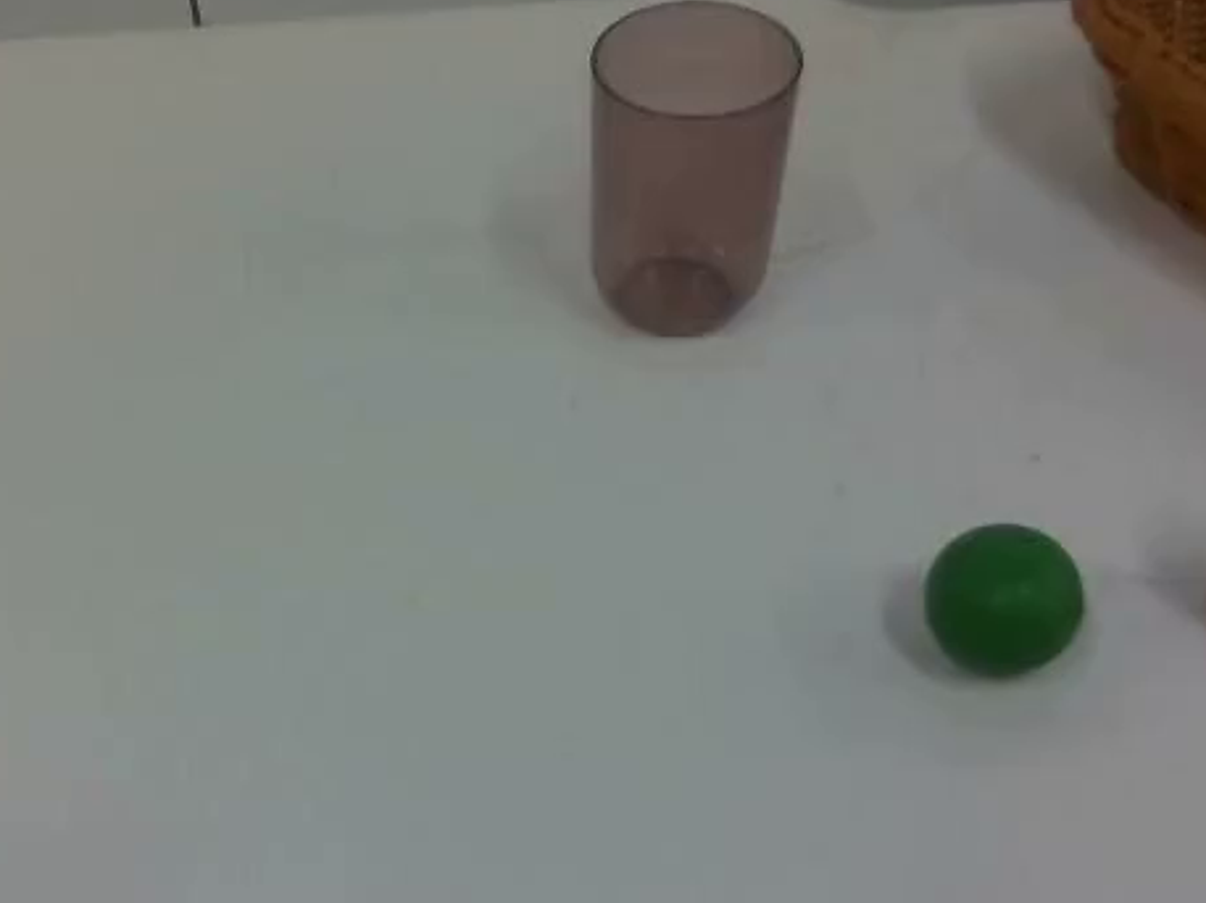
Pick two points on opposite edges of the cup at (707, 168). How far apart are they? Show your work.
Real span ≈ 6.4 cm
Edges: (591, 168), (783, 168)
Span in the image = 783 − 591 = 192 px
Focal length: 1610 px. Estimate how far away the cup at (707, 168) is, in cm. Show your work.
Distance from the camera = focal length × real span / span in the image = 1610 × 6.4 / 192 = 53.7 cm
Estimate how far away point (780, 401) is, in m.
0.57
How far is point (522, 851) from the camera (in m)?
0.46
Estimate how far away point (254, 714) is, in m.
0.49
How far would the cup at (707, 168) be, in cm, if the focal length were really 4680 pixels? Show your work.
Distance from the camera = focal length × real span / span in the image = 4680 × 6.4 / 192 = 156.0 cm
